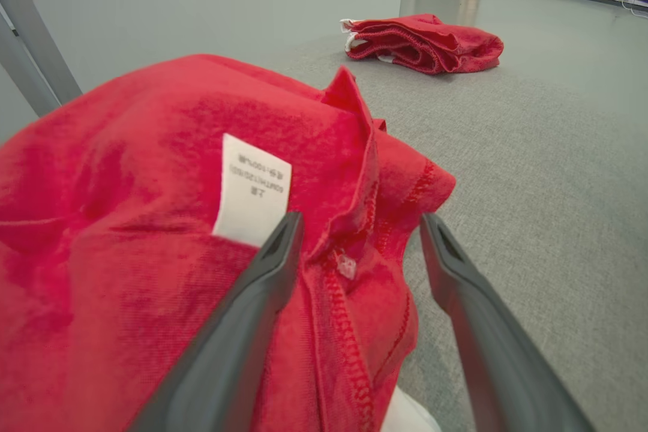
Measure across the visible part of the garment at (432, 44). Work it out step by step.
Physical size: about 20.2 cm
Edges: (345, 44), (503, 44)
Size in the image = 503 - 345 = 158 px
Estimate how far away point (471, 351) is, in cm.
6.7
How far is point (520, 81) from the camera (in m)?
0.36
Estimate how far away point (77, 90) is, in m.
0.46
